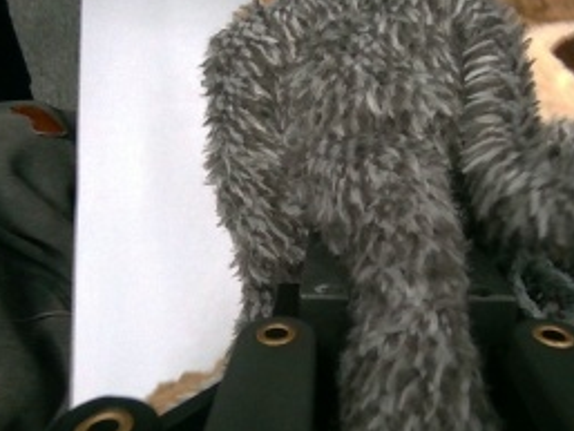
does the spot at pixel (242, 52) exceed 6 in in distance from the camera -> nope
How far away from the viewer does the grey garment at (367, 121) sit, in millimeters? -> 88 mm
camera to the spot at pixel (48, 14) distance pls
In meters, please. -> 1.196 m
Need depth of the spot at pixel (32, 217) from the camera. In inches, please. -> 12.1 in
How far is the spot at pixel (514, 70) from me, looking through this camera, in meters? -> 0.091 m
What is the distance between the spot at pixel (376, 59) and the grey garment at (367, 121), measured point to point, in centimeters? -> 1.5 cm
